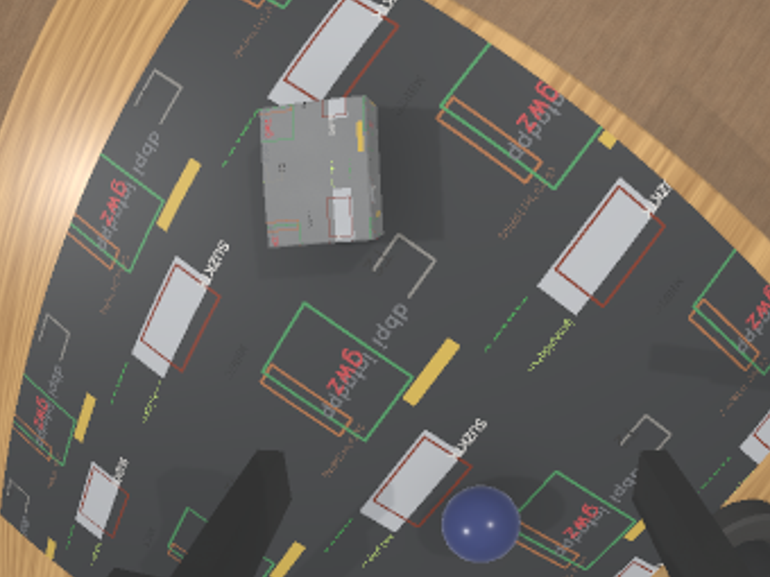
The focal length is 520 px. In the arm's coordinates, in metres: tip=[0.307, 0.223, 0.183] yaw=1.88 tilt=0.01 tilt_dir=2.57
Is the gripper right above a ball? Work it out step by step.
Ball: pixel (481, 523)
Spot straight below the gripper: (458, 319)
Error right in the picture ≈ 0.010 m
Error up in the picture ≈ -0.096 m
Picture right, in the arm's axes = (cos(yaw), sin(yaw)) = (cos(1.88), sin(1.88)) = (-0.304, 0.953)
Picture up, in the arm's axes = (-sin(yaw), cos(yaw)) = (-0.953, -0.304)
Move = error right * picture right + error up * picture up = 0.010 * (-0.304, 0.953) + (-0.096) * (-0.953, -0.304) = (0.088, 0.039) m
Goal = tip + move = (0.307, 0.223) + (0.088, 0.039) = (0.395, 0.262) m
Distance to move = sqrt(0.088^2 + 0.039^2) = 0.096 m
Lined up (within 0.02 m)? 0.096 >= 0.02, so no
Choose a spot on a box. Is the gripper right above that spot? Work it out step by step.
Box: pixel (322, 173)
Spot straight below the gripper: (458, 319)
Error right in the picture ≈ -0.058 m
Error up in the picture ≈ 0.073 m
Picture right, in the arm's axes = (cos(yaw), sin(yaw)) = (cos(1.88), sin(1.88)) = (-0.304, 0.953)
Picture up, in the arm's axes = (-sin(yaw), cos(yaw)) = (-0.953, -0.304)
Move = error right * picture right + error up * picture up = -0.058 * (-0.304, 0.953) + 0.073 * (-0.953, -0.304) = (-0.052, -0.077) m
Goal = tip + move = (0.307, 0.223) + (-0.052, -0.077) = (0.255, 0.146) m
Distance to move = sqrt((-0.052)^2 + (-0.077)^2) = 0.093 m
Lined up (within 0.02 m)? 0.093 >= 0.02, so no
